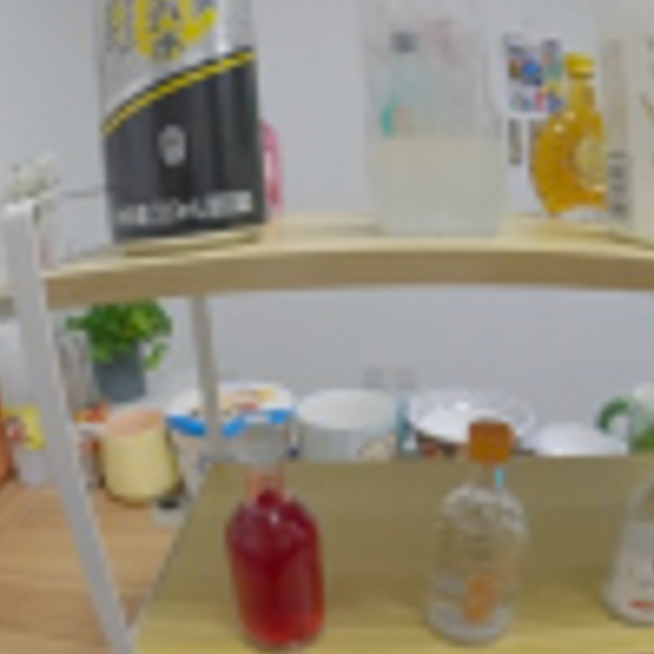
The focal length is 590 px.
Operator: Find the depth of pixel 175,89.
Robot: 16.2 cm.
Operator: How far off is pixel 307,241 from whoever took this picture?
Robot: 18.5 cm or so.
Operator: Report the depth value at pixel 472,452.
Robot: About 20.9 cm.
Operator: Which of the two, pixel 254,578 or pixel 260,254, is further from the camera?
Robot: The farther one is pixel 254,578.
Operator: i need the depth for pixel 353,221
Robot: That's 24.3 cm.
